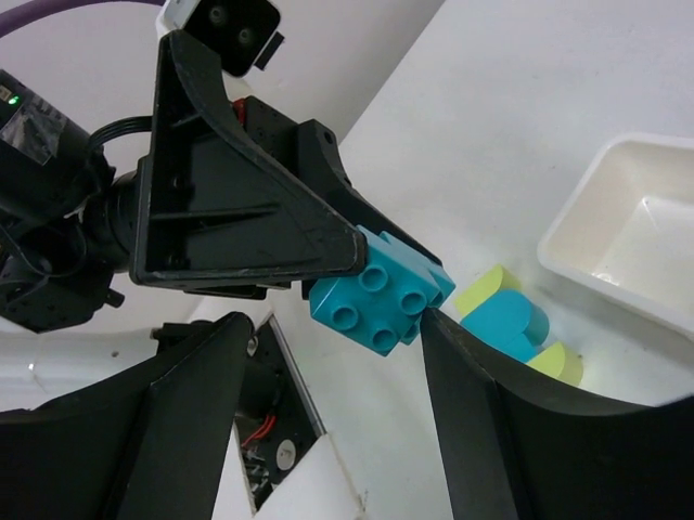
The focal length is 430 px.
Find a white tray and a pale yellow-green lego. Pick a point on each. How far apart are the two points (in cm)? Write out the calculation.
White tray: pixel (620, 238), depth ≈ 29.2 cm
Pale yellow-green lego: pixel (497, 278), depth ≈ 31.8 cm
Difference across the image ≈ 8.2 cm
Depth difference = 31.8 − 29.2 = 2.6 cm
Straight-line distance = √(difference across the image² + depth difference²) = √(8.2² + 2.6²) = 8.6 cm
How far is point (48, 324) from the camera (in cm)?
27.3
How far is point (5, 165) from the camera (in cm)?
19.0
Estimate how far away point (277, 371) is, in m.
0.507
